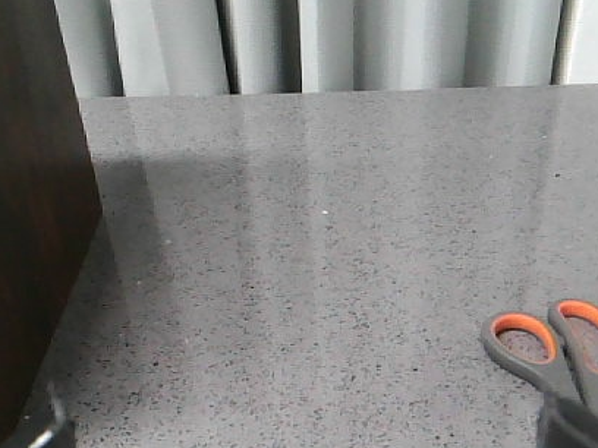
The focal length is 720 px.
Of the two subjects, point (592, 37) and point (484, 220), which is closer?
point (484, 220)

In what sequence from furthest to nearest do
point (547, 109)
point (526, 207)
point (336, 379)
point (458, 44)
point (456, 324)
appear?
point (458, 44) > point (547, 109) > point (526, 207) > point (456, 324) > point (336, 379)

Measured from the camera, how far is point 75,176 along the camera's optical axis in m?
0.49

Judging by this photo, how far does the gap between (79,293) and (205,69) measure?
0.34 meters

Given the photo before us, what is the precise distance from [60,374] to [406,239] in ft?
0.81

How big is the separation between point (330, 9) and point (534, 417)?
1.568ft

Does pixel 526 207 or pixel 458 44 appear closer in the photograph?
pixel 526 207

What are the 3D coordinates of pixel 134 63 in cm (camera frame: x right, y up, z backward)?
(-16.7, 16.2, -74.3)

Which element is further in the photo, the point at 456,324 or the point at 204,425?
the point at 456,324

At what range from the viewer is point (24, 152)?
0.40 meters

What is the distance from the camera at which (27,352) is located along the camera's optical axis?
15.25 inches

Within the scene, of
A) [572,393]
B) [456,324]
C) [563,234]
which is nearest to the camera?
[572,393]

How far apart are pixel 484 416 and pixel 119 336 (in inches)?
8.49

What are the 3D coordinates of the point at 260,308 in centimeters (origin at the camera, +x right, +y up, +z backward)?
(-2.4, -5.3, -44.8)

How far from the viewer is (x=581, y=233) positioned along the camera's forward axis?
501 mm

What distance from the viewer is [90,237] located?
0.52 metres

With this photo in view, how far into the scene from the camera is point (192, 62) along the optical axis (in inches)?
28.96

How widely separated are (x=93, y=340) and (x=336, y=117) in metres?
0.35

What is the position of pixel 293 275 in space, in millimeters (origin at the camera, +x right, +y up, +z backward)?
(-3, -35, -476)

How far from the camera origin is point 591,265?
0.47 metres

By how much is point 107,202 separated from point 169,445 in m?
0.27

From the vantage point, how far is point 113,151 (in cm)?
65.1

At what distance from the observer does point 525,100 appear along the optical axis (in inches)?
27.74
